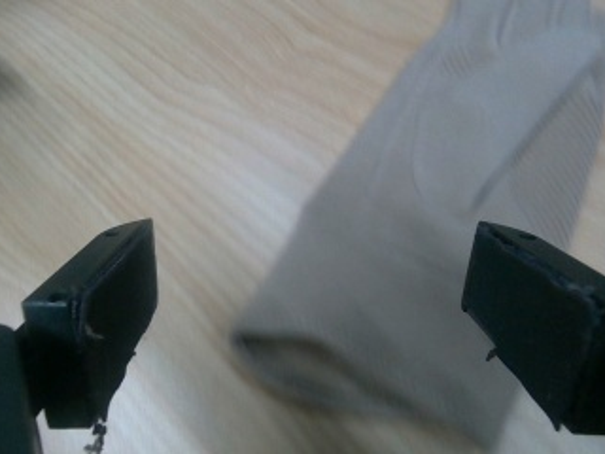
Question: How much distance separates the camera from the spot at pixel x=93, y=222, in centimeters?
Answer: 16.3 cm

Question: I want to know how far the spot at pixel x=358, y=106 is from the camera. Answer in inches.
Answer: 7.6 in

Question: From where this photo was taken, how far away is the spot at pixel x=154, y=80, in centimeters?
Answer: 20.3 cm

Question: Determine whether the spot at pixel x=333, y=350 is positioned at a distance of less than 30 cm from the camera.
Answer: yes

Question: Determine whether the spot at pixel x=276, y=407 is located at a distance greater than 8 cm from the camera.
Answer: yes

